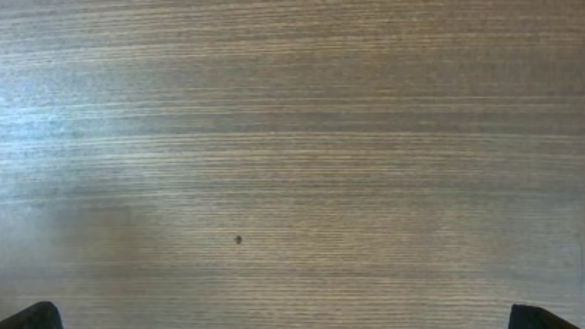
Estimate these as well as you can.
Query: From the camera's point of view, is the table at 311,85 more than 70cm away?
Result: no
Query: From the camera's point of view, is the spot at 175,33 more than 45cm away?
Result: no
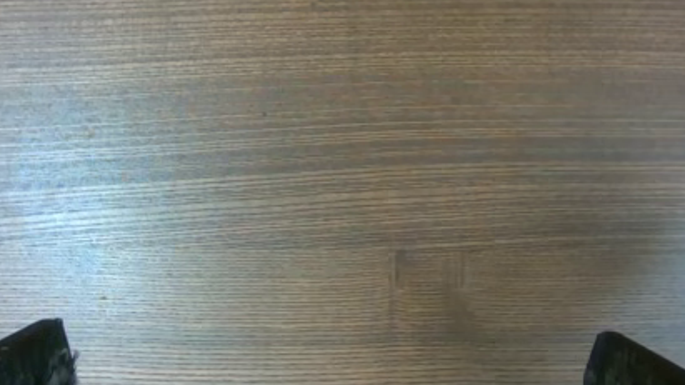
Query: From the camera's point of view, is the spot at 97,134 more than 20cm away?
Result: yes
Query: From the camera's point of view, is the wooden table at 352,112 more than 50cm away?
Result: no
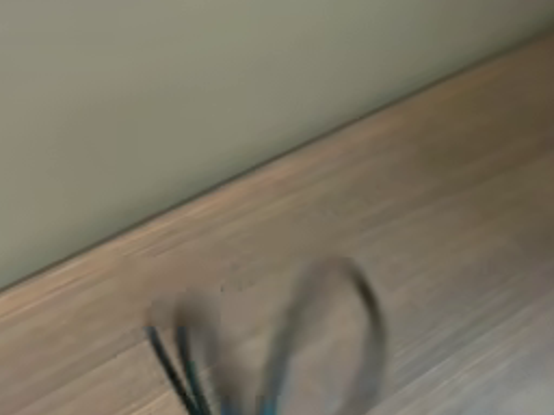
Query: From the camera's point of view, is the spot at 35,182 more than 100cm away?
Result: no
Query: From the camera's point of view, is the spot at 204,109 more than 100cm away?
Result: no
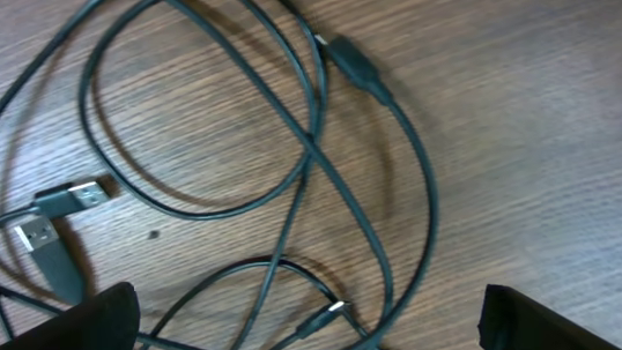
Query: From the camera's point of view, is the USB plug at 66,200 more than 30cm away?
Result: no
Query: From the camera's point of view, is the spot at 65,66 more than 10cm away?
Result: yes
